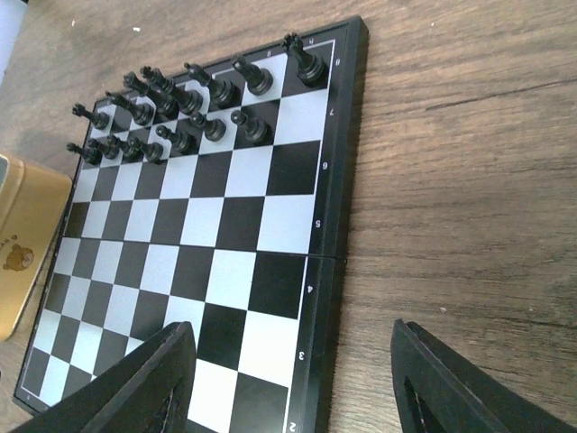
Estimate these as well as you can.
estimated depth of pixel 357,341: 17.2 cm
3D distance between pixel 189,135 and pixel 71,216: 15.3 cm
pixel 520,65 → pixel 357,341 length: 15.3 cm
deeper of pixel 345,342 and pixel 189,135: Pixel 189,135
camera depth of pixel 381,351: 16.5 cm
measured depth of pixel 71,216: 31.8 cm
